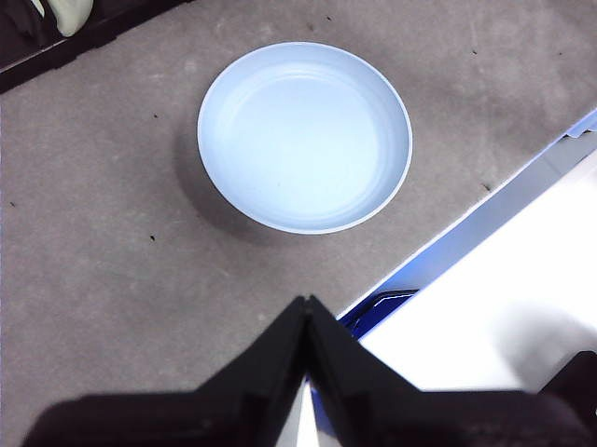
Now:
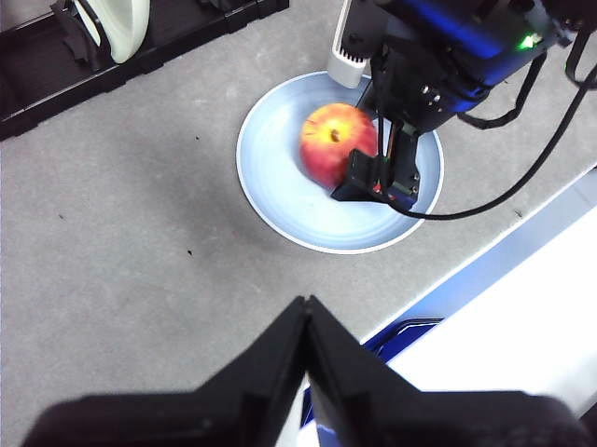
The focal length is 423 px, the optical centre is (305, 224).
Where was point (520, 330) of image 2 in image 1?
[489, 303]
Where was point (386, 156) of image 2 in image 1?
moved
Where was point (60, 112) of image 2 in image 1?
[6, 91]
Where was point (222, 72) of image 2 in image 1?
[180, 44]
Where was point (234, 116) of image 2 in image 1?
[195, 92]
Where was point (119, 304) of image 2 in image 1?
[80, 295]
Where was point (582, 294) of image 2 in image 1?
[549, 266]
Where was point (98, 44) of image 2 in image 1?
[42, 14]
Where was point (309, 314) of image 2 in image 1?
on the gripper
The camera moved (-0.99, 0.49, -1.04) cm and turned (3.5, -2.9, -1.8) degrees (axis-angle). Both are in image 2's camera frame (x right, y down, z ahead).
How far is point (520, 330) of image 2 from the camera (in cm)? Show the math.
Same point in image 1: (489, 303)
Lens distortion: small
Corrected for the turn = (489, 303) rotated by (-3.5, 2.9, 1.8) degrees = (515, 339)
Shift in y = 339 - 330 = 9 px, too small to triangulate
Depth by eye ~ 37.5 cm
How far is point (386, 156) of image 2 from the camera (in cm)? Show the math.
Same point in image 1: it moved, so can't triangulate
Depth by eye ~ 35.2 cm
